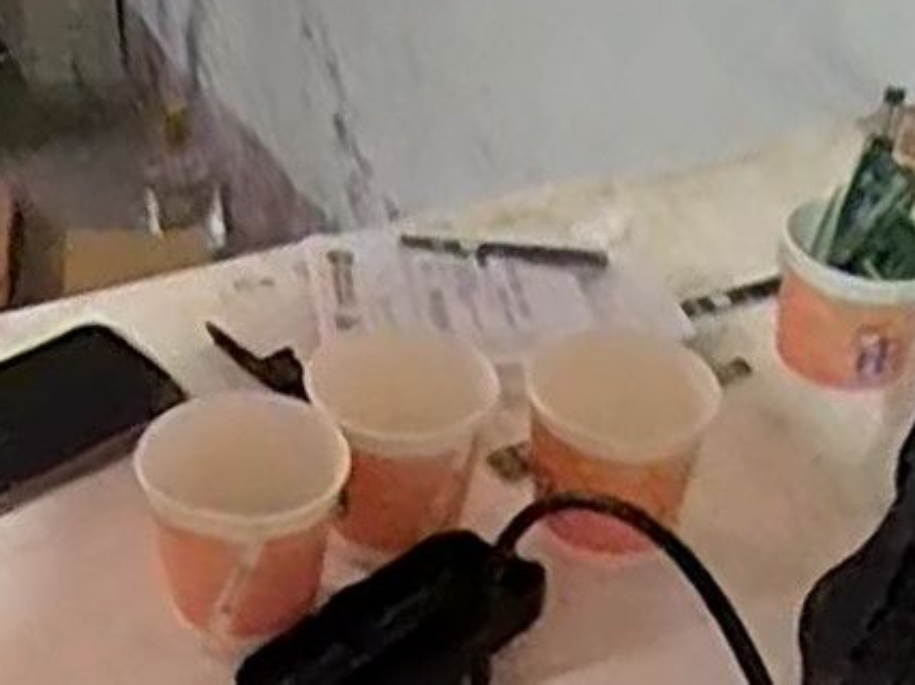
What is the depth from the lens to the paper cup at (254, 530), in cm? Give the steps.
Edge pixels: (237, 390), (237, 642)
Actual size across the view: about 8.7 cm
Apparent size = 642 - 390 = 252 px
Focal length: about 1610 px
Distance = focal length * actual size / apparent size = 1610 * 8.7 / 252 = 55.6 cm
